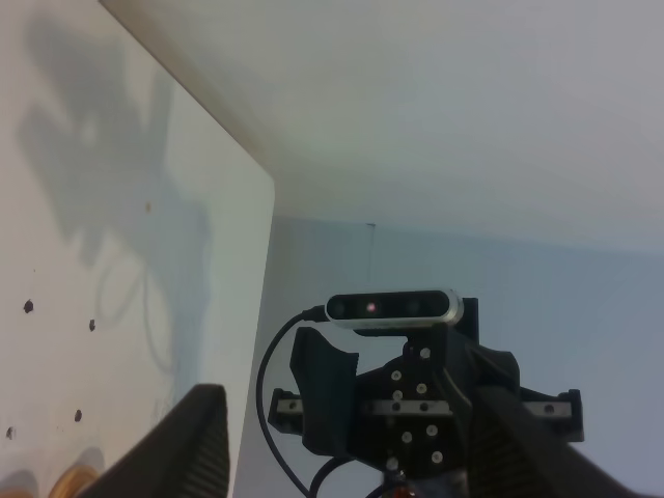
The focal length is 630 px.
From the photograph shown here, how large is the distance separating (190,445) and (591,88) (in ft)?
1.557

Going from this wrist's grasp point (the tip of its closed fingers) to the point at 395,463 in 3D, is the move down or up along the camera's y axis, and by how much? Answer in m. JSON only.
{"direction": "down", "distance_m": 0.070}

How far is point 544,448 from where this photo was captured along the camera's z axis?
94mm

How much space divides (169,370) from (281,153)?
0.309 m

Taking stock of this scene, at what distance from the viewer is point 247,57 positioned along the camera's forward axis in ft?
1.597

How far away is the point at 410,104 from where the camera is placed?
554mm

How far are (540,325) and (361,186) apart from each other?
404 mm

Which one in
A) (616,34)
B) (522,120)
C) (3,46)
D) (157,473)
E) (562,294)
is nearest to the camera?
(157,473)

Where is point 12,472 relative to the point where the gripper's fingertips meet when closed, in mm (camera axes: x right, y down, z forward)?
(-155, 73, 173)

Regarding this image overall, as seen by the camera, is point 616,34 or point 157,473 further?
point 616,34

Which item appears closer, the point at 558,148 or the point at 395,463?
the point at 395,463

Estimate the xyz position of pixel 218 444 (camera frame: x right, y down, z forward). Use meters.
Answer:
(-0.020, 0.033, 0.109)

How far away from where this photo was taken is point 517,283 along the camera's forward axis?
100.8 cm

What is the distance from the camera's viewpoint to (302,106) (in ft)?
1.887

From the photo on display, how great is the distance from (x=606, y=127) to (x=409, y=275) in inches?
20.81

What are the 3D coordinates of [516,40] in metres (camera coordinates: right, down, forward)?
(0.123, -0.144, 0.434)

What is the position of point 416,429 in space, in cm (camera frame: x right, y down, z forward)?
(3.8, 8.4, 29.9)

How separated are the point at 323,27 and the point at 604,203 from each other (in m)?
0.468

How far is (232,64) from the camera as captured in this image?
0.498 meters

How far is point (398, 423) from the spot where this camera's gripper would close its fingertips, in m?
0.189

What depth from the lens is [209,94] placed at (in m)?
0.557

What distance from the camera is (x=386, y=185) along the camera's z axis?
788mm

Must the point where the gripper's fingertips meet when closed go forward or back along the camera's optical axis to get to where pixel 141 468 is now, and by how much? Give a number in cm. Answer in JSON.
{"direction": "back", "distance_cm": 3.6}

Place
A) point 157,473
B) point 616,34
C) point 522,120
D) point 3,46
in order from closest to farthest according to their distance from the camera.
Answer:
1. point 157,473
2. point 3,46
3. point 616,34
4. point 522,120

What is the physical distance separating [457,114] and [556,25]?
0.159 metres

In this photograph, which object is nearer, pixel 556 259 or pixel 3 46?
pixel 3 46

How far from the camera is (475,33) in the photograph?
1.414 ft
